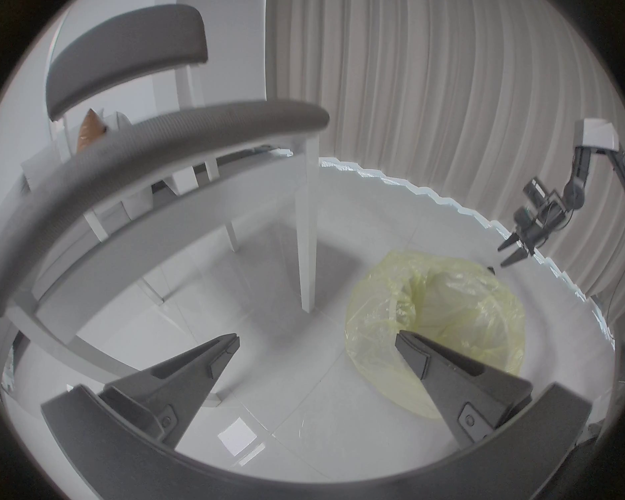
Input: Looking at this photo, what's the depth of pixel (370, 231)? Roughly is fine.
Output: 732 millimeters.
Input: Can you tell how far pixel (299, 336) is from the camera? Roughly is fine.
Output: 406 millimeters.
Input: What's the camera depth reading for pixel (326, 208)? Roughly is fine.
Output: 867 millimeters.
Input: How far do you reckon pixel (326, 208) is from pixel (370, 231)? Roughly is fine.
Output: 261 millimeters.
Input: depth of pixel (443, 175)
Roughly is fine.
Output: 945 millimeters.
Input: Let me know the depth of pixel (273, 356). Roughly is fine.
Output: 366 millimeters.
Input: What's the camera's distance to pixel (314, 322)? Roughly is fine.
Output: 435 millimeters.
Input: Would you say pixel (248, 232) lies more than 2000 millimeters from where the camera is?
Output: No.
